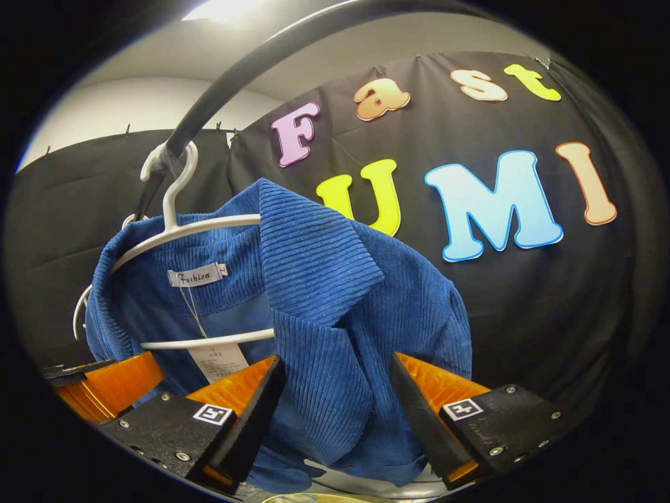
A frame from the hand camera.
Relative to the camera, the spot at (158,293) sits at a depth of 143 mm.
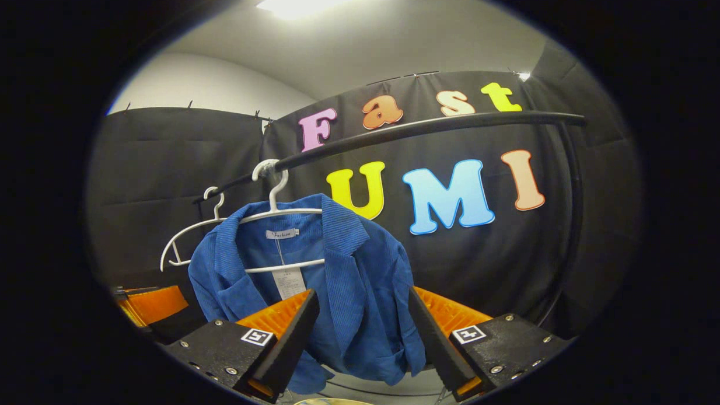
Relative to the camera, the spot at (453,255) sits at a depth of 680 mm.
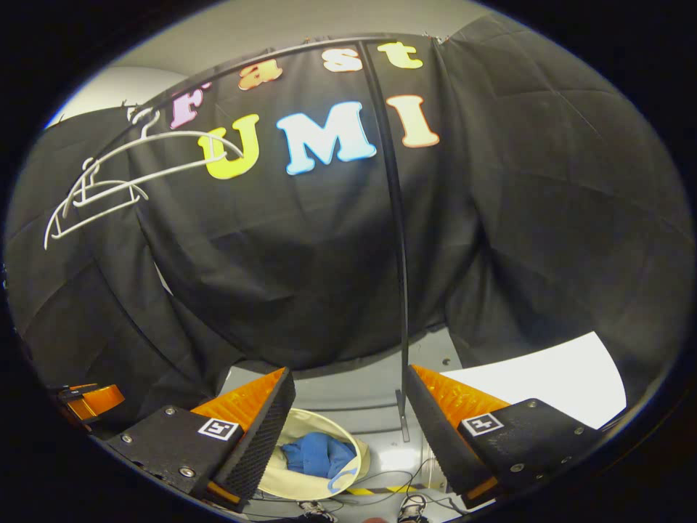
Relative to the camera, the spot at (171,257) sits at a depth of 992 mm.
